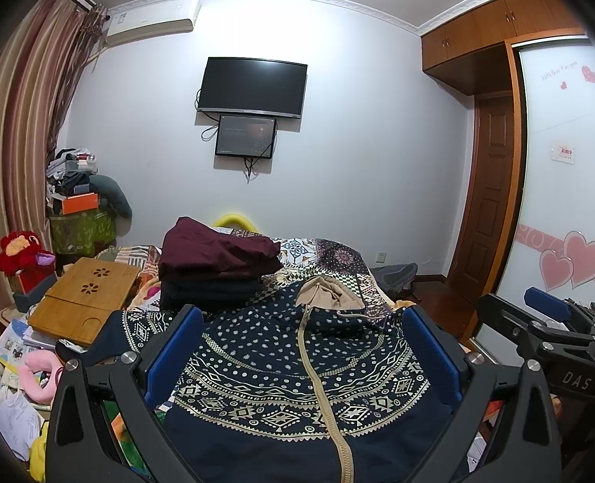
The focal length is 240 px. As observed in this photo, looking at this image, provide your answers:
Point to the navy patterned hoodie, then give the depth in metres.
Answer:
(302, 377), 0.345 metres

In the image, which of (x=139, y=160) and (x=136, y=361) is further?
(x=139, y=160)

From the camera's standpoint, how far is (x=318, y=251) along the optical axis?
3.390 ft

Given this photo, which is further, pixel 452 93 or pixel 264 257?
pixel 452 93

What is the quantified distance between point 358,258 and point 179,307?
799 millimetres

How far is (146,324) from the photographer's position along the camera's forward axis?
0.413 meters

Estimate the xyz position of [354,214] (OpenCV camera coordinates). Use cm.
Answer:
(45.4, -21.5, 185.6)

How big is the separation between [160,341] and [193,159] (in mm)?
1709

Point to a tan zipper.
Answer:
[324,404]

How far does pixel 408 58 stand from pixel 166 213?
2.430 metres

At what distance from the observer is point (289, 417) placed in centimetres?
23.8

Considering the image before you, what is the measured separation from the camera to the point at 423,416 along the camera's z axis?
0.788ft

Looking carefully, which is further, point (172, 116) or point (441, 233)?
point (441, 233)

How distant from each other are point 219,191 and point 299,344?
1393 mm

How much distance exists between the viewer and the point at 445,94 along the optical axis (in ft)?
5.373

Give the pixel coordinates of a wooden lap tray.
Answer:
(84, 295)

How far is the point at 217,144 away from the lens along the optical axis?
1.454 m

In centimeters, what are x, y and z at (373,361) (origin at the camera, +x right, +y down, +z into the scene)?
(13.4, 21.5, 37.2)

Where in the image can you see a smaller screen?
(246,137)

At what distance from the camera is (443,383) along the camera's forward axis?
67 mm

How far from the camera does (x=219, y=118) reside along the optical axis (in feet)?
4.749

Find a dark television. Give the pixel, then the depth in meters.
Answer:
[251,86], 1.366 meters
